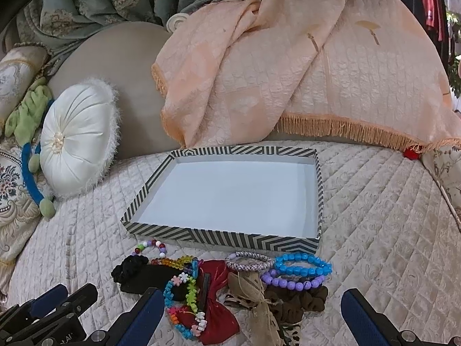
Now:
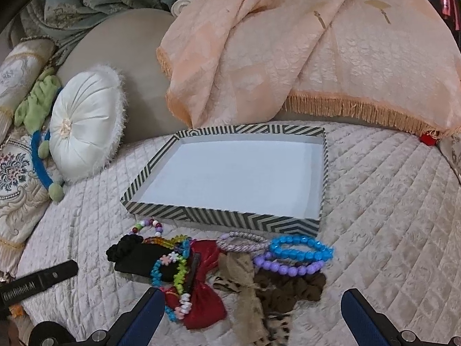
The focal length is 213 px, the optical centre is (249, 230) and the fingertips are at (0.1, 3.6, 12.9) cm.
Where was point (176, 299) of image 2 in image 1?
[192, 317]
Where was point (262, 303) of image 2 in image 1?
[275, 316]
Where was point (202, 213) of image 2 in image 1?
[208, 234]
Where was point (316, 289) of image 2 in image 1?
[320, 301]
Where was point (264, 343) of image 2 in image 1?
out of view
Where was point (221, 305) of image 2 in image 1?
[234, 321]
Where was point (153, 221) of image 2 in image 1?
[156, 242]
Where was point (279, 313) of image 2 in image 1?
[289, 324]
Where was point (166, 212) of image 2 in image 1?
[170, 233]
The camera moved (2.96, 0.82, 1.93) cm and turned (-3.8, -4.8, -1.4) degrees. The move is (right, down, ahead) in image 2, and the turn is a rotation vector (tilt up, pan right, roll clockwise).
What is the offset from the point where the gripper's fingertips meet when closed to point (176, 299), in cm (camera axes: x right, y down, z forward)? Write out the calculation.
Same point in image 1: (192, 317)
Lens distortion: small
Corrected for the turn = (192, 317) rotated by (3.8, 4.8, 1.4) degrees = (210, 298)
Shift in x = 210 − 176 = 34 px
Pixels from centre = 210 − 249 = -39 px
Depth = (focal length × move right − pixels from centre × move ahead) / shift = (213 × 2.96 − (-39) × 1.93) / 34 = (630.48 − (-75.27)) / 34 = 705.75 / 34 = 20.8 cm
Right of the camera ≈ -7.7 cm
Down from the camera ≈ 7.3 cm
Offset = (right, down, depth) − fingertips = (-7.7, 7.3, 20.8) − (0.1, 3.6, 12.9) = (-7.8, 3.7, 7.9) cm
Between the fingers? no
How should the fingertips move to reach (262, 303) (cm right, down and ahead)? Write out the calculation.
Same point in image 1: (275, 316)
Lens distortion: small
Corrected for the turn = (275, 316) rotated by (3.8, 4.8, 1.4) degrees = (291, 302)
Shift in x = 291 − 262 = 29 px
Pixels from centre = 291 − 249 = 42 px
Depth = (focal length × move right − pixels from centre × move ahead) / shift = (213 × 2.96 − 42 × 1.93) / 29 = (630.48 − 81.06) / 29 = 549.42 / 29 = 18.9 cm
Right of the camera ≈ 1.2 cm
Down from the camera ≈ 6.8 cm
Offset = (right, down, depth) − fingertips = (1.2, 6.8, 18.9) − (0.1, 3.6, 12.9) = (1.1, 3.2, 6.0) cm
Between the fingers? no
